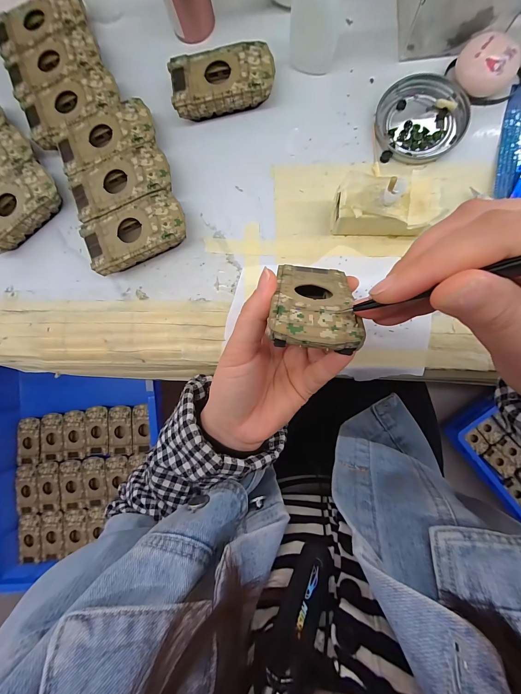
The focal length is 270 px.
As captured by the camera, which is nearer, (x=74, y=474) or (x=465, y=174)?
(x=465, y=174)

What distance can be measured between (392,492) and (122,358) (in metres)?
0.281

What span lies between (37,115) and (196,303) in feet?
0.819

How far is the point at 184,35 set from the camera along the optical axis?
0.279 metres

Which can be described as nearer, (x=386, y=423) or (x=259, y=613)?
(x=259, y=613)

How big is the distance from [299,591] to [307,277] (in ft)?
0.628

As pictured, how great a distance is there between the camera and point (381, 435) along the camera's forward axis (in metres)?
0.390

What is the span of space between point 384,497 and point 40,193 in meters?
0.430

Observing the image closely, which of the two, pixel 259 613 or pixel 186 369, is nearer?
pixel 259 613

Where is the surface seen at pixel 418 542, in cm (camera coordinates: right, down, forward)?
(10.9, 13.4, 18.5)

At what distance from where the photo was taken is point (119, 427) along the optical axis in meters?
0.557

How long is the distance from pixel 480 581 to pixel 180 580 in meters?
0.173

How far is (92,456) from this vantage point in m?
0.559

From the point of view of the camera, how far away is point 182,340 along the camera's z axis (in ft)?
0.847

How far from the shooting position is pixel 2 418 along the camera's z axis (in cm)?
56.9

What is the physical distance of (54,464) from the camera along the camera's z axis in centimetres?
56.9

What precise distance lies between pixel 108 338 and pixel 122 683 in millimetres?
235

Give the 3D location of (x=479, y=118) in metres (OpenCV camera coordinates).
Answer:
(0.204, -0.213, 0.251)

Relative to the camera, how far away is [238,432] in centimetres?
19.9

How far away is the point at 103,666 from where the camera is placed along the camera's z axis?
123 mm

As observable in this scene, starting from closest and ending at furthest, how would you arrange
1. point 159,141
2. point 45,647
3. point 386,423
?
point 45,647 → point 159,141 → point 386,423

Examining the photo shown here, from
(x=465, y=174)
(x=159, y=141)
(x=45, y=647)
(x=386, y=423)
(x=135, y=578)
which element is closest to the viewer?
(x=45, y=647)

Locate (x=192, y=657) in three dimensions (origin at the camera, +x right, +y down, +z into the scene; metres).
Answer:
(-0.032, 0.147, 0.127)
